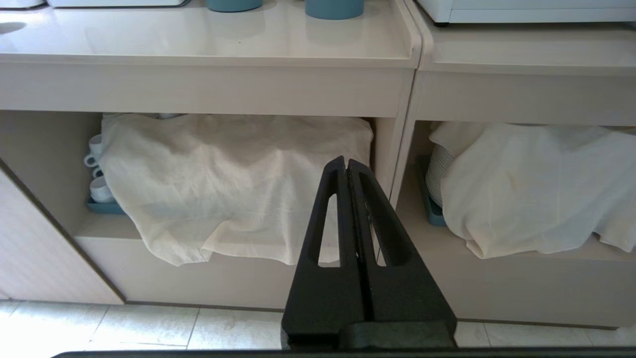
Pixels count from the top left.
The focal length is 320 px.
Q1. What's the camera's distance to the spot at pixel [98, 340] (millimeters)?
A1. Approximately 1050 mm.

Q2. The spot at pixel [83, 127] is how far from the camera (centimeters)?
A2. 88.5 cm, roughly.

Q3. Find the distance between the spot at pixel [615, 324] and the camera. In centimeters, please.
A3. That's 102.8 cm.

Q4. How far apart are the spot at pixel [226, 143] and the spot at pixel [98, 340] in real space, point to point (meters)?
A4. Somewhere around 0.830 m.

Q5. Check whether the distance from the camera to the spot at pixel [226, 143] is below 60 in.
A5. yes

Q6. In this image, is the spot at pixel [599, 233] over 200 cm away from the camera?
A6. no

